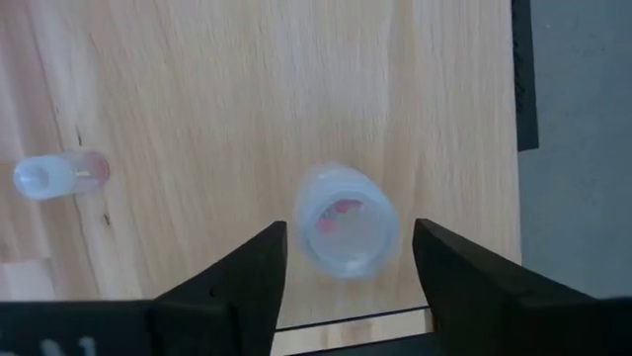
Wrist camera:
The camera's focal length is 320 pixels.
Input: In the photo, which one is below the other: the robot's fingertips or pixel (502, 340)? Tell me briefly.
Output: In the photo, pixel (502, 340) is below the robot's fingertips.
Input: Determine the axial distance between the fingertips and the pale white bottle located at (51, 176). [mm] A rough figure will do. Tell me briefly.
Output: Approximately 124 millimetres.
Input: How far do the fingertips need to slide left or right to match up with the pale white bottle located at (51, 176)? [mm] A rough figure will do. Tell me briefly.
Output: From here, 208 millimetres to the left.
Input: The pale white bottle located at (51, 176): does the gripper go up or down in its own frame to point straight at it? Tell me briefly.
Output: Shift down.
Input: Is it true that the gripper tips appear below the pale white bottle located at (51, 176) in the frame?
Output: Yes.
